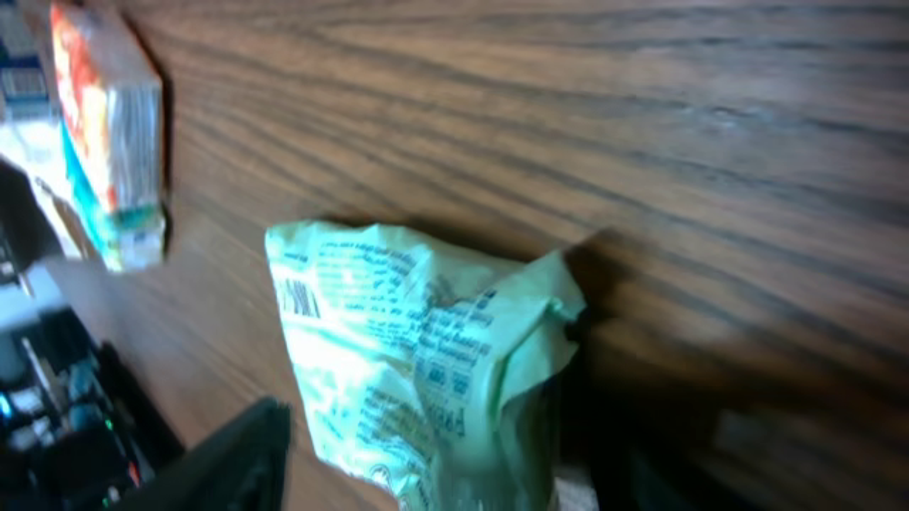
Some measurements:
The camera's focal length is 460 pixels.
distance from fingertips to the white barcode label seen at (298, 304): 54 millimetres
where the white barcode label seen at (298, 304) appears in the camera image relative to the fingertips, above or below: above
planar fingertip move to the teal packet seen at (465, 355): right by 2 millimetres, up by 29 millimetres
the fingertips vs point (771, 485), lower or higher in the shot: higher
